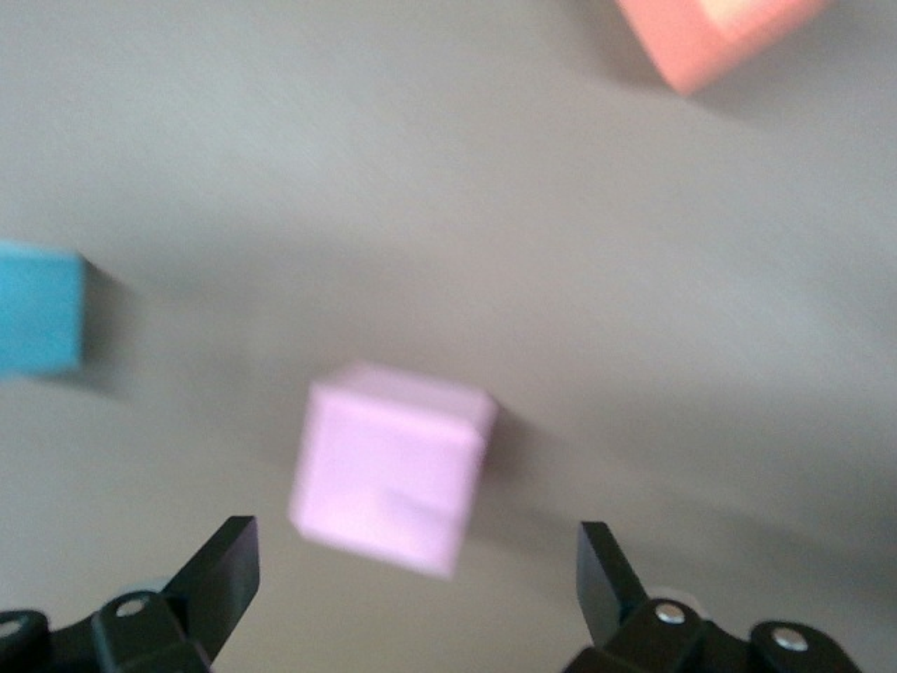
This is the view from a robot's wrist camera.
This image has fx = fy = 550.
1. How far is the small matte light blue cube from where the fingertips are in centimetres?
approx. 22.5 cm
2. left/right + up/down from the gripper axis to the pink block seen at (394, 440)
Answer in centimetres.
left: 1.1 cm, up: 2.3 cm
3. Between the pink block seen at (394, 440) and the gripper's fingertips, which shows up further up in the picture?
the pink block seen at (394, 440)
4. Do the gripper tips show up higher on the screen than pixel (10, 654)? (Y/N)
Y
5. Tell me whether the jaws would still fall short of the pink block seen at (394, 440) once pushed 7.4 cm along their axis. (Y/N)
N
